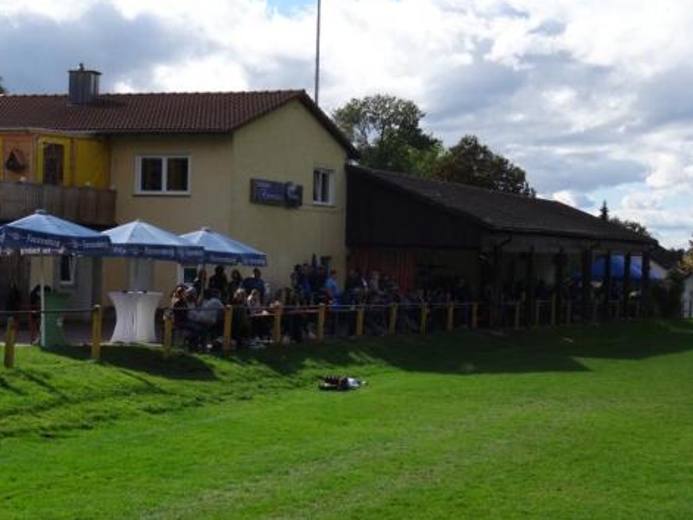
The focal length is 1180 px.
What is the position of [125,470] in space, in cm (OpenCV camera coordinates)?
(-233, 223, 1247)

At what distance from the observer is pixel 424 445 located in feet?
47.1

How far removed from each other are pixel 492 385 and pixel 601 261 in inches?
1341

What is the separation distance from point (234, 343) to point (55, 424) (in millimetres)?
8010

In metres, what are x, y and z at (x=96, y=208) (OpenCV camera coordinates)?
(-6.67, -1.37, 31.47)

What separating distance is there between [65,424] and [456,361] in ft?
42.1

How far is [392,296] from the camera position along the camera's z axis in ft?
98.5

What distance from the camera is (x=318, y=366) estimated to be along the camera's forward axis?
22824 millimetres

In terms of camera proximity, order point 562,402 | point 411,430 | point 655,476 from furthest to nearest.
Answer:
1. point 562,402
2. point 411,430
3. point 655,476

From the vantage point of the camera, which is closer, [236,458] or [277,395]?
[236,458]

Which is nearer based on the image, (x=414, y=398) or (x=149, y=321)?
(x=414, y=398)

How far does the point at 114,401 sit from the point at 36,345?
4567 mm

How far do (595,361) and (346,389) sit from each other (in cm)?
929

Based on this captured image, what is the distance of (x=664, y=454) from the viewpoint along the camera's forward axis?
1398 centimetres

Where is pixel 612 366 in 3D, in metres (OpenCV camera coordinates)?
(6.01, 2.39, 26.54)

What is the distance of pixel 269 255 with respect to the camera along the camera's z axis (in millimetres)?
32798

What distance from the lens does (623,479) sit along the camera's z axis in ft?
40.5

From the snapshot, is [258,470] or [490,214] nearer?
[258,470]

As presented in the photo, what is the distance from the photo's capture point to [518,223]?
1444 inches

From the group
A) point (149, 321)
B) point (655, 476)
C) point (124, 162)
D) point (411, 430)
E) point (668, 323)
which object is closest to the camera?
point (655, 476)

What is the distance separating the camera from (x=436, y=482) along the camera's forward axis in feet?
39.5

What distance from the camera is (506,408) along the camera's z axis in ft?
59.1

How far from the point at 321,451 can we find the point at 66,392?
4666mm
